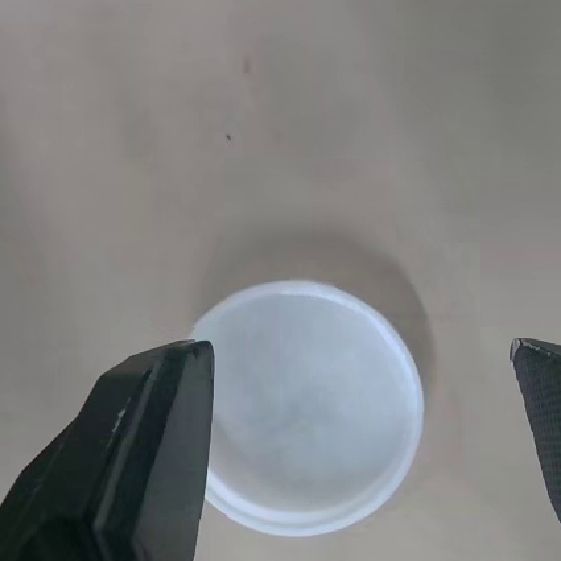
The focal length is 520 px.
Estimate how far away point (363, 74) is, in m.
0.127
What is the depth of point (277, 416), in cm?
12.8
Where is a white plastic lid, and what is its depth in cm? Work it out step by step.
Pixel: (318, 424)
Endpoints: (301, 281), (321, 533)
Size in the image = √((321 − 301)² + (533 − 281)²) = 253 px
Physical size ≈ 6.1 cm
Depth = focal length × physical size ÷ size in the image = 520 × 6.1 ÷ 253 = 12.5 cm
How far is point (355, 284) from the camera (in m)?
0.129
